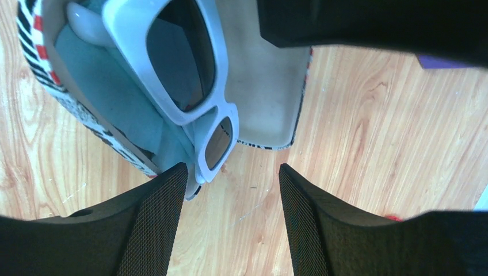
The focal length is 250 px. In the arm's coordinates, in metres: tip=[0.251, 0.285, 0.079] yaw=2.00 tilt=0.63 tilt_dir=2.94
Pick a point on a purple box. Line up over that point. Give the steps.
Purple box: at (427, 64)
Spot straight below the gripper: (219, 153)
Error right in the picture ≈ 0.240 m
Error up in the picture ≈ 0.051 m
Picture right, in the arm's axes = (cos(yaw), sin(yaw)) = (cos(2.00), sin(2.00)) = (-0.416, 0.909)
Picture up, in the arm's axes = (-sin(yaw), cos(yaw)) = (-0.909, -0.416)
Move = error right * picture right + error up * picture up = 0.240 * (-0.416, 0.909) + 0.051 * (-0.909, -0.416) = (-0.146, 0.197) m
Goal = tip + move = (0.251, 0.285) + (-0.146, 0.197) = (0.105, 0.482) m
Length of the move = sqrt((-0.146)^2 + 0.197^2) = 0.245 m
Already lined up (within 0.02 m)? 0.245 >= 0.02, so no
